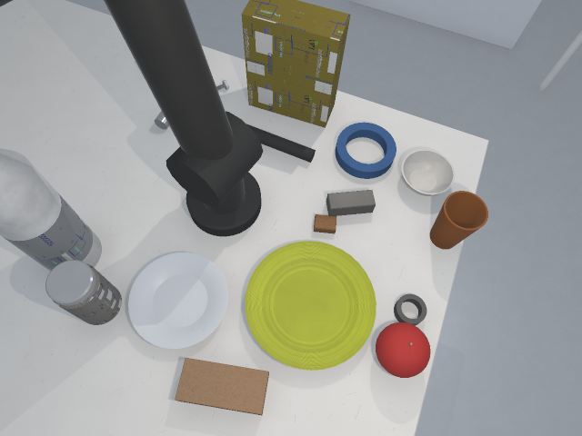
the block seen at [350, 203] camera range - 75.1cm.
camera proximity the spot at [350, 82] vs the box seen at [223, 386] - The box seen at [223, 386].
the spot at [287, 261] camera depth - 72.1cm.
